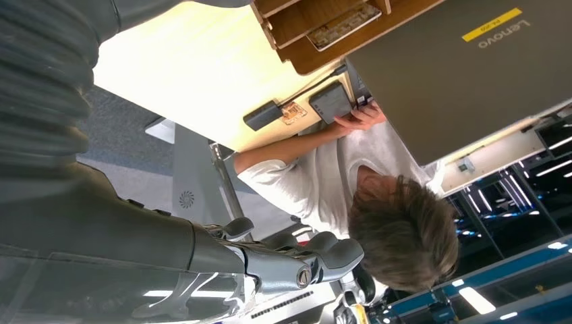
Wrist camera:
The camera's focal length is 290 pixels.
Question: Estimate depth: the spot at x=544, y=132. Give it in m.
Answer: ~2.253 m

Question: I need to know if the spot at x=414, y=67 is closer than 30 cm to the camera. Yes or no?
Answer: No

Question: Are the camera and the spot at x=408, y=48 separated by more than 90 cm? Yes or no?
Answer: No

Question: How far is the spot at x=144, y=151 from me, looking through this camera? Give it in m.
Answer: ~1.805 m

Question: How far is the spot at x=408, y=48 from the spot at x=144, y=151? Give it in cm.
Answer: ~174.5 cm

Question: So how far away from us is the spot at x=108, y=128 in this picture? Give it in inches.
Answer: ~59.2 in

